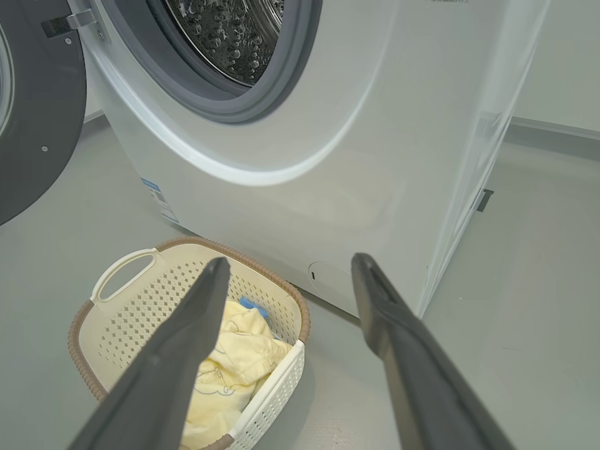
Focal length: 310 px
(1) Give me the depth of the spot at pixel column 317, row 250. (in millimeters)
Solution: 411
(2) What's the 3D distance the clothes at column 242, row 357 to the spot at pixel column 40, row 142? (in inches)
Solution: 15.5
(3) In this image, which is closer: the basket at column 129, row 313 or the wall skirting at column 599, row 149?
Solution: basket
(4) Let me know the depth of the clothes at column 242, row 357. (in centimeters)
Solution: 35.7
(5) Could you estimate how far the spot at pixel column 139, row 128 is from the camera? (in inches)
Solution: 19.3
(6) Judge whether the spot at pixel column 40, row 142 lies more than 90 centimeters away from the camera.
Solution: No
